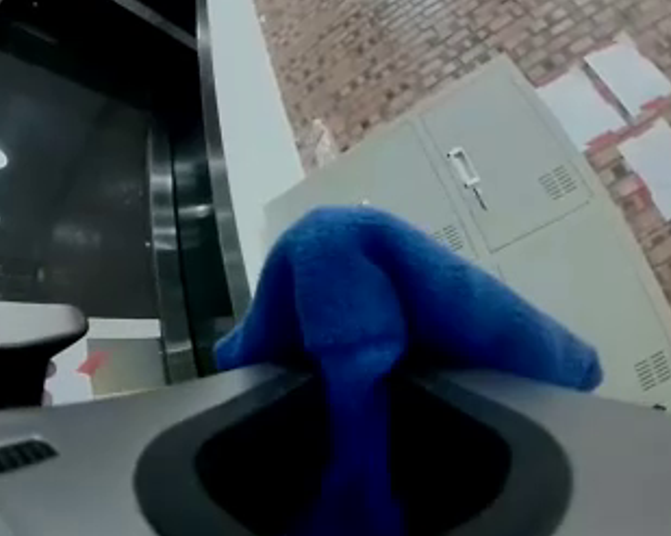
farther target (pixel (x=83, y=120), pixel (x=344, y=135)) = pixel (x=344, y=135)
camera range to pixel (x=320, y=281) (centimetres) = 9.7
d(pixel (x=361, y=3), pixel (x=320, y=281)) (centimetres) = 194.7
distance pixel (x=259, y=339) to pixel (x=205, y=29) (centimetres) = 171.7
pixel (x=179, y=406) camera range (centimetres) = 7.4
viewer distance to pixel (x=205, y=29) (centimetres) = 124.4
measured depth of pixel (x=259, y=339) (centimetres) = 10.9
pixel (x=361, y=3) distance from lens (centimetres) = 140.8
